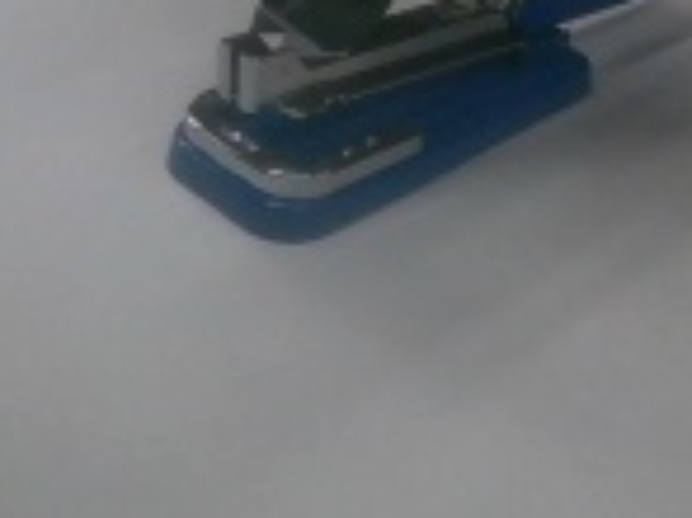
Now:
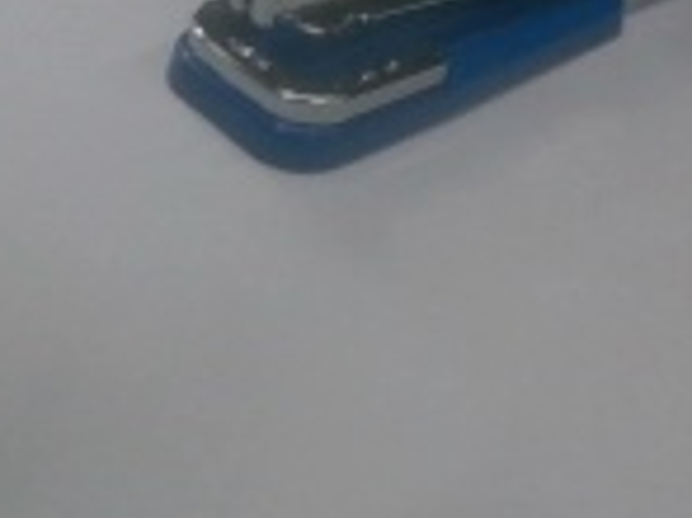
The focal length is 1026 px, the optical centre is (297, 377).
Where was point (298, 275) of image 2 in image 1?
[292, 335]
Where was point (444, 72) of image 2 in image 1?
[421, 143]
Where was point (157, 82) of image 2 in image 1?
[157, 169]
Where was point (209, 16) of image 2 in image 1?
[201, 108]
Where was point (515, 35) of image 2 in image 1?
[487, 104]
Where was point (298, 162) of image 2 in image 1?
[289, 233]
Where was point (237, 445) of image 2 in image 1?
[239, 491]
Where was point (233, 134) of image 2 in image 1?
[228, 211]
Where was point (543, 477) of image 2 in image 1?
[525, 506]
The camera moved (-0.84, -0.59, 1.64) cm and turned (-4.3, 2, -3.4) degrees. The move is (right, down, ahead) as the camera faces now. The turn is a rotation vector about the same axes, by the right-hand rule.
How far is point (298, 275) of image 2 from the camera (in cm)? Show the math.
Same point in image 1: (292, 335)
Lens distortion: small
With the camera's turn undone = (292, 335) rotated by (4.3, -2, 3.4) degrees = (261, 256)
Disparity in x = 261 - 298 = -37 px
Pixels from centre = 261 - 297 = -36 px
Depth = (focal length * move right - pixels from centre * move ahead) / disparity = (1026 * (-0.84) - (-36) * 1.64) / (-37) = (-861.84 - (-59.04)) / (-37) = -802.8 / (-37) = 21.7 cm
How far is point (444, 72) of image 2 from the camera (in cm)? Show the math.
Same point in image 1: (421, 143)
Lens distortion: small
With the camera's turn undone = (421, 143) rotated by (4.3, -2, 3.4) degrees = (403, 68)
Disparity in x = 403 - 444 = -41 px
Pixels from centre = 403 - 297 = 106 px
Depth = (focal length * move right - pixels from centre * move ahead) / disparity = (1026 * (-0.84) - 106 * 1.64) / (-41) = (-861.84 - 173.84) / (-41) = -1035.68 / (-41) = 25.3 cm
